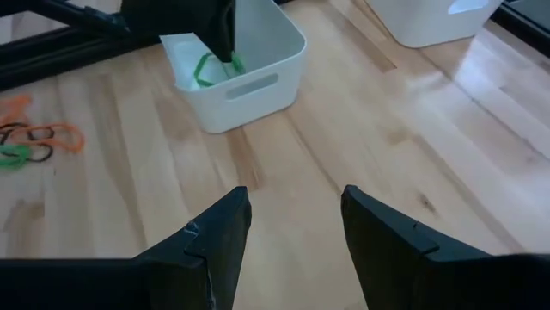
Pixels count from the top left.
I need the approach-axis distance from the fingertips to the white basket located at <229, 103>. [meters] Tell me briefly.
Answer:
About 0.195 m, forward only.
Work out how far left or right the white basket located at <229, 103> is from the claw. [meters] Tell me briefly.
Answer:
0.056 m to the left, roughly.
